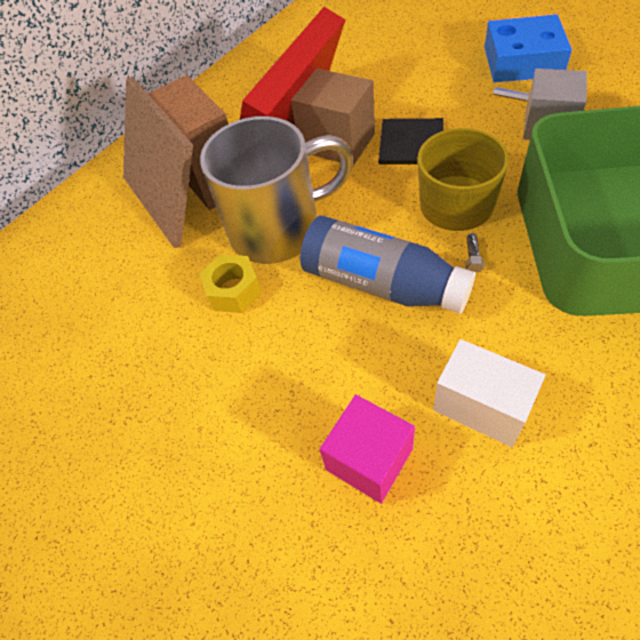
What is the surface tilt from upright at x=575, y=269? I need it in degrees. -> ~0 deg
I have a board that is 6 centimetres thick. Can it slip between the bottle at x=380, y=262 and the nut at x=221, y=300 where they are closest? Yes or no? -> no
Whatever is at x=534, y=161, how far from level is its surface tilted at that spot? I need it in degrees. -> ~89 deg
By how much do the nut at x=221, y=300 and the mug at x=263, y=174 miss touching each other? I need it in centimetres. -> ~1 centimetre
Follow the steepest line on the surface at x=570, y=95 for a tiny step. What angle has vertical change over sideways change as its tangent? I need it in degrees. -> ~1 deg
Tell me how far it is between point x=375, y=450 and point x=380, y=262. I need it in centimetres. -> ~13 centimetres
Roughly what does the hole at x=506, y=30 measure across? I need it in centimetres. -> ~2 centimetres
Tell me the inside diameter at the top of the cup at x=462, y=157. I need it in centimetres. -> ~6 centimetres
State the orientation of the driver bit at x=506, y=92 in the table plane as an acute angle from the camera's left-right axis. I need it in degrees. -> ~27 deg
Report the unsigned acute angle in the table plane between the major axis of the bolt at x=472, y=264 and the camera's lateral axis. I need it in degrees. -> ~87 deg
